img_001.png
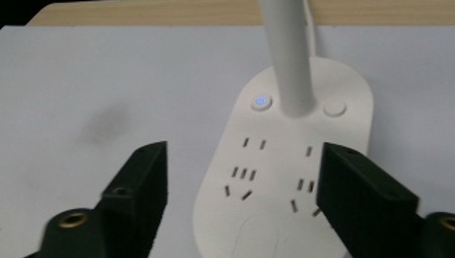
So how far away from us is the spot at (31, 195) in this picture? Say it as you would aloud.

Eleven inches.

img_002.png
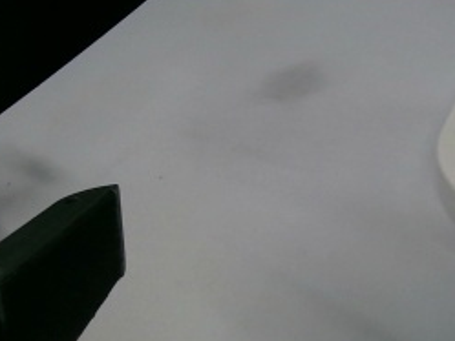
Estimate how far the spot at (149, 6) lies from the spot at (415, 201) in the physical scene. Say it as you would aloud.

Twenty-three inches.

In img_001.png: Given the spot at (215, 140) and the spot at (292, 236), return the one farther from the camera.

The spot at (215, 140).

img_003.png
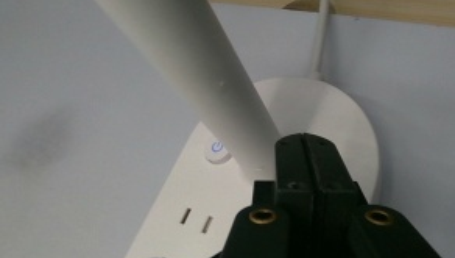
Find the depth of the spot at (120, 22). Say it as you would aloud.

Three inches.

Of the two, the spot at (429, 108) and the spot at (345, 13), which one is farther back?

The spot at (345, 13).

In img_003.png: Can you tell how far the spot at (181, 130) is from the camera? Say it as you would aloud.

Nine inches.

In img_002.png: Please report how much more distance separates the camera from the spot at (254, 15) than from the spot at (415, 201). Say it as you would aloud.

Ten inches.

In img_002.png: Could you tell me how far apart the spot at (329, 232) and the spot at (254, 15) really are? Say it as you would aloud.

Thirteen inches.

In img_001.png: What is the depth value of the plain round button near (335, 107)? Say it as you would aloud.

Eight inches.

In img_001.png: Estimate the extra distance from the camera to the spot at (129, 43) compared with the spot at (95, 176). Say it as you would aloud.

Five inches.

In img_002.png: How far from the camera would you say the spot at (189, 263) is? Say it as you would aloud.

Ten inches.

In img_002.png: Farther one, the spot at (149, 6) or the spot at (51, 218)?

The spot at (149, 6).

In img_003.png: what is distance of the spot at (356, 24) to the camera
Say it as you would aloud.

Eight inches.

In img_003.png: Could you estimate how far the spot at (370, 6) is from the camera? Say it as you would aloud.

Nine inches.

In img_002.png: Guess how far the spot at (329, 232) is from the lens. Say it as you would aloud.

Nine inches.

